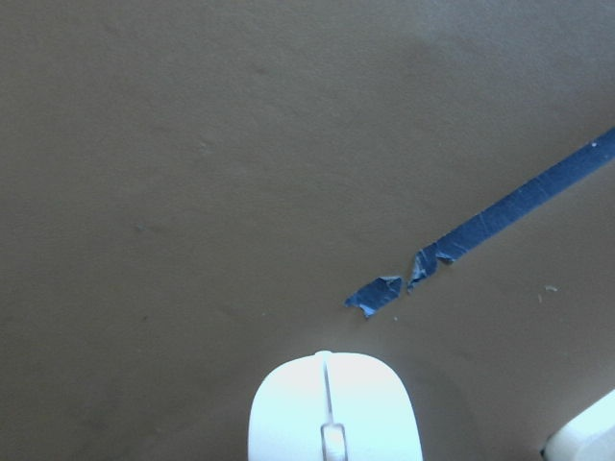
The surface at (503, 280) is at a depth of 17cm.
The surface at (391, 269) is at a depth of 16cm.
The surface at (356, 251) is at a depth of 16cm.
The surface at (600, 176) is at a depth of 17cm.
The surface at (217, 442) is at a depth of 16cm.
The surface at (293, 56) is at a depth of 16cm.
